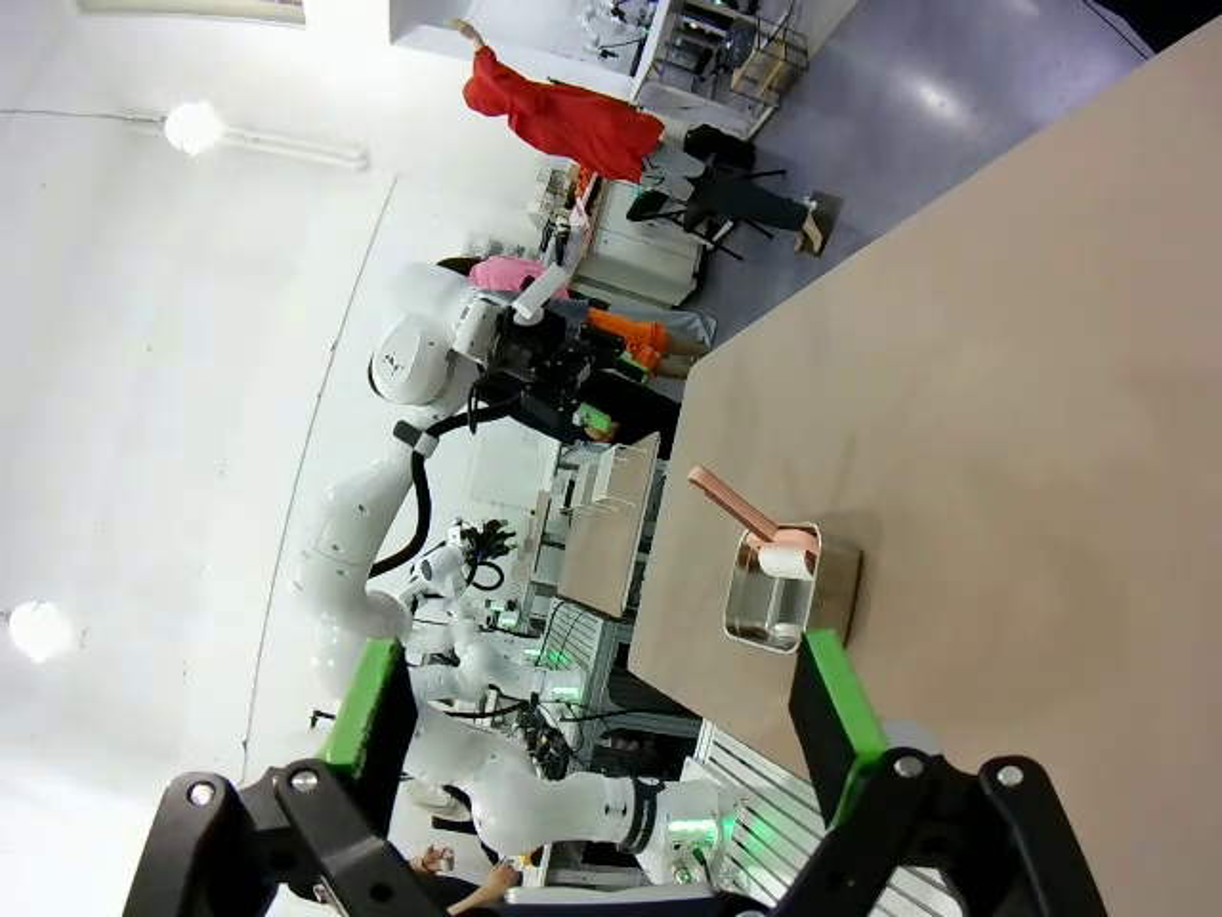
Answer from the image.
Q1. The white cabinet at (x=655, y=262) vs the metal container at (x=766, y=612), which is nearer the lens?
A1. the metal container

